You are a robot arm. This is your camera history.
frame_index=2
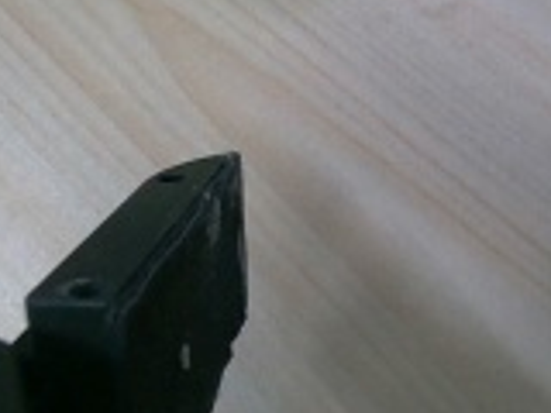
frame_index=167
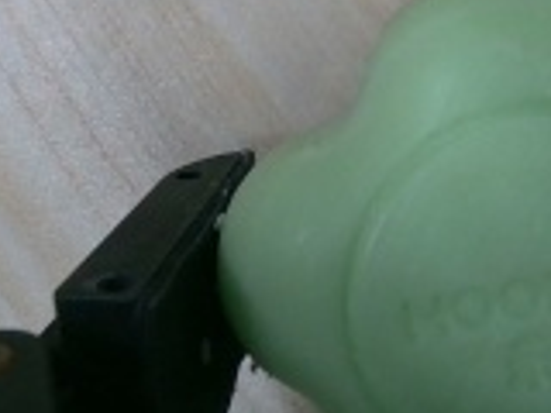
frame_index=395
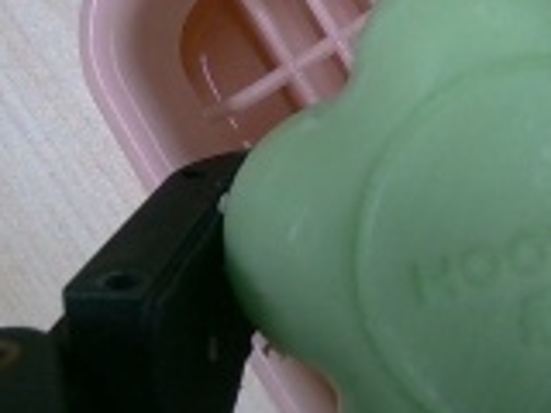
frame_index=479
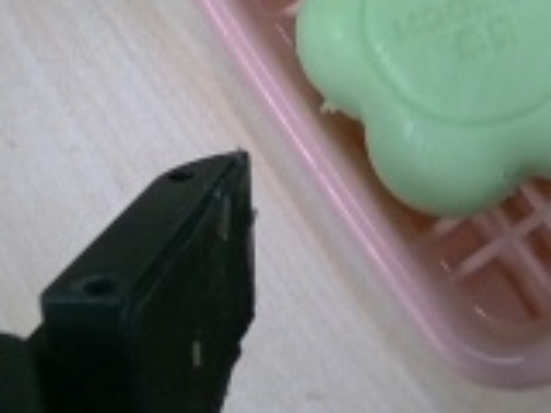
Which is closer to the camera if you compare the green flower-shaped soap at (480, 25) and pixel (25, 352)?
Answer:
pixel (25, 352)
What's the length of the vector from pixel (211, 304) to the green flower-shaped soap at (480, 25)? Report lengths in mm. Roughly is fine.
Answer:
67mm
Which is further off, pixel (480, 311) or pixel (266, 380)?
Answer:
pixel (266, 380)
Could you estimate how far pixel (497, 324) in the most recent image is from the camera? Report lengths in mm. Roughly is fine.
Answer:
141mm
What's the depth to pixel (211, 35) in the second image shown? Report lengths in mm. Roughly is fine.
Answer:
107mm
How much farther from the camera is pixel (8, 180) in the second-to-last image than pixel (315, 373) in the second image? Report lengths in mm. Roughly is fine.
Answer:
85mm
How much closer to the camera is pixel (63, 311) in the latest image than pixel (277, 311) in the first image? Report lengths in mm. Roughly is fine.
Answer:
54mm
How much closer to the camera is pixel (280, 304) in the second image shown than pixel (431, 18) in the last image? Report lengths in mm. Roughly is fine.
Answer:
53mm
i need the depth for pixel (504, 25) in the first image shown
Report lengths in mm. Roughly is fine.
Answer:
124mm
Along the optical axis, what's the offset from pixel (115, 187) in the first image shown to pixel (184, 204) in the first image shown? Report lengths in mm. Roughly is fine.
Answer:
-52mm
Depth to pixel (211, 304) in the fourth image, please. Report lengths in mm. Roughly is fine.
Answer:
86mm
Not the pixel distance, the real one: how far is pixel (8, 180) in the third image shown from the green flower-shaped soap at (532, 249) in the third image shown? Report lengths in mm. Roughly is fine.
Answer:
115mm
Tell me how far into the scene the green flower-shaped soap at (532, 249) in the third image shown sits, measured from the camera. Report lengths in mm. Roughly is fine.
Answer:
65mm
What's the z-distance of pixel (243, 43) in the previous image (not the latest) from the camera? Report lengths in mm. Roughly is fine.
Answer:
120mm
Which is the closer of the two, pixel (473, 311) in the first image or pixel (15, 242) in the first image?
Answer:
pixel (473, 311) in the first image
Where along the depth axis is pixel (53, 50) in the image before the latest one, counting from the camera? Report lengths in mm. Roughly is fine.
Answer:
149mm
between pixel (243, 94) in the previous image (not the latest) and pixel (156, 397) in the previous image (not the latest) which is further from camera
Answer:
pixel (243, 94) in the previous image (not the latest)
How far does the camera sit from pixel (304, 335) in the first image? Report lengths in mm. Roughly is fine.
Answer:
122mm
